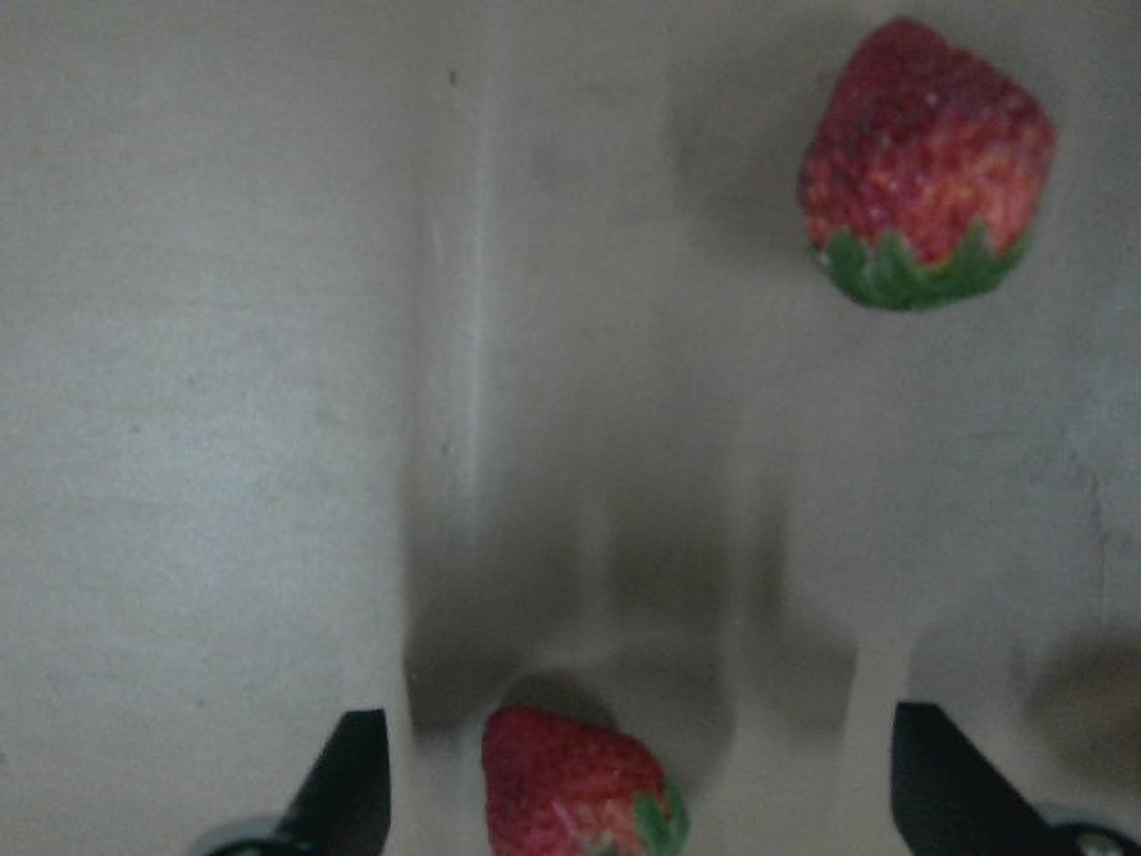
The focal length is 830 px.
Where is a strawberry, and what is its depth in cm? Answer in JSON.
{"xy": [924, 170], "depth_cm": 10.1}
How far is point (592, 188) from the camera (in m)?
0.128
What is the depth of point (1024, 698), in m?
0.149
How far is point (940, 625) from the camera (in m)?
0.146
